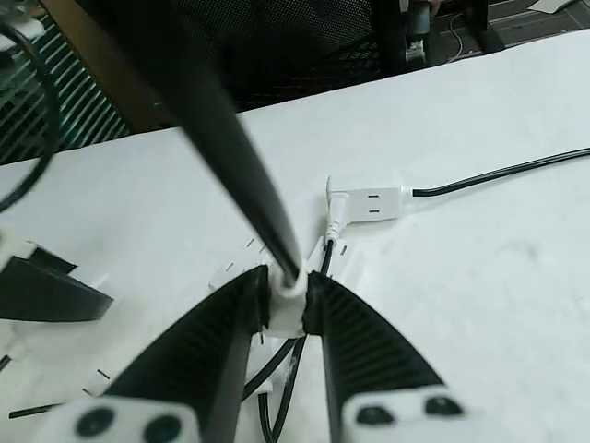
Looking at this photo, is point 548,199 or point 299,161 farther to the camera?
point 299,161

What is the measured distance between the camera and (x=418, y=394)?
81 millimetres

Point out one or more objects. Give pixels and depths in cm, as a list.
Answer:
- white plug (288,315): 12.8 cm

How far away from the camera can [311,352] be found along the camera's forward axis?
24.0cm

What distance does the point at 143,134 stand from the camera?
0.474 metres

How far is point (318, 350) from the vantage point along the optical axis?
0.240m

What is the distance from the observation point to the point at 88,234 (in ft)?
1.253

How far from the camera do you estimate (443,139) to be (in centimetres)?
32.4

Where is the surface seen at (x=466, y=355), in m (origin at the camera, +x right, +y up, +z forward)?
(0.091, -0.071, 0.215)

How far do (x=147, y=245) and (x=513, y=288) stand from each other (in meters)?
0.268

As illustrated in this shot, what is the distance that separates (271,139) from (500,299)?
0.240m

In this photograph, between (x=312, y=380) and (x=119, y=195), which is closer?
(x=312, y=380)

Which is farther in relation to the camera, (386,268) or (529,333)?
(386,268)

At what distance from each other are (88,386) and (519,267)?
0.274 meters

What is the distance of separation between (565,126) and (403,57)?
1.226ft

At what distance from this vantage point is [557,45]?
357 mm

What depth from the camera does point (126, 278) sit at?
328mm

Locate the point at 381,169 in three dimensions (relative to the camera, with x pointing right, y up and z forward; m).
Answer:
(0.071, 0.036, 0.323)
